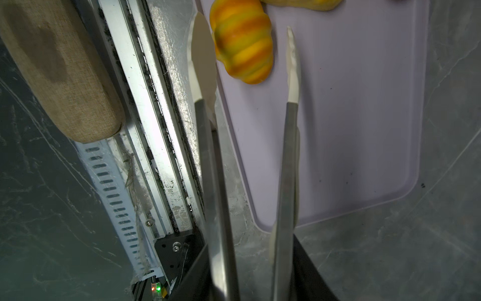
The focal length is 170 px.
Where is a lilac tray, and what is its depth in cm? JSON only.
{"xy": [361, 43], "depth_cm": 21.6}
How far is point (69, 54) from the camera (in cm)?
16.1
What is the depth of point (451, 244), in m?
0.335
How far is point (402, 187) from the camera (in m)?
0.282
